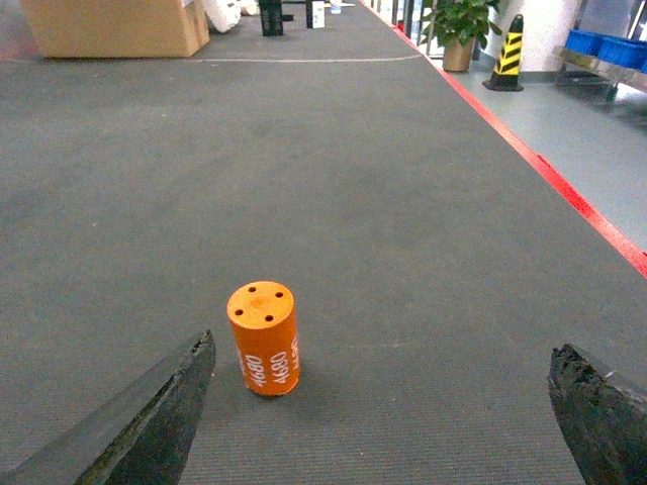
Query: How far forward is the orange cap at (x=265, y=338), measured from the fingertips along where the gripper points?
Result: 12.2 cm
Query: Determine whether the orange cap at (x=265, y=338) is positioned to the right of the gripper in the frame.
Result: no
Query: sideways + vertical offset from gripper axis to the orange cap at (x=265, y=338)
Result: left by 5.4 cm, down by 11.2 cm
